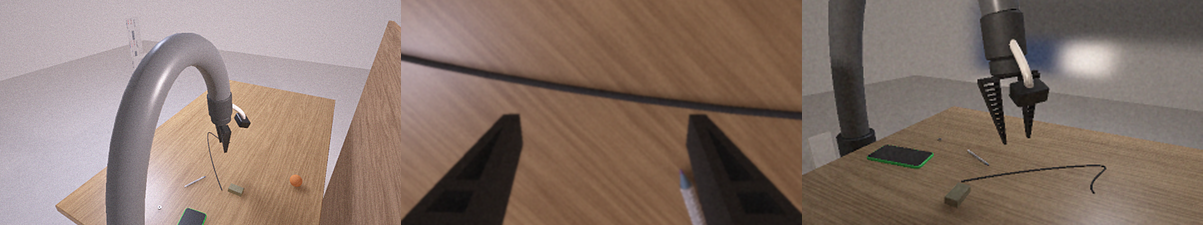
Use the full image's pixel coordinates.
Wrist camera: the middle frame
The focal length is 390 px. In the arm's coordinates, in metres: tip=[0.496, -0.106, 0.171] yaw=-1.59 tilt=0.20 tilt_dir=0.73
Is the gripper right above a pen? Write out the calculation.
Pen: pixel (695, 212)
Spot straight below the gripper: (629, 39)
Offset right in the image ≈ 0.039 m
Offset up in the image ≈ -0.096 m
Image right, in the arm's axes = (cos(yaw), sin(yaw)) = (cos(-1.59), sin(-1.59)) = (-0.019, -1.000)
Image up, in the arm's axes = (-sin(yaw), cos(yaw)) = (1.000, -0.019)
Move = offset right × image right + offset up × image up = 0.039 × (-0.019, -1.000) + (-0.096) × (1.000, -0.019) = (-0.097, -0.037) m
Goal = tip + move = (0.496, -0.106) + (-0.097, -0.037) = (0.399, -0.143) m
Length of the move = √((-0.097)² + (-0.037)²) = 0.104 m
Lined up (within 0.02 m)? 0.104 ≥ 0.02, so no
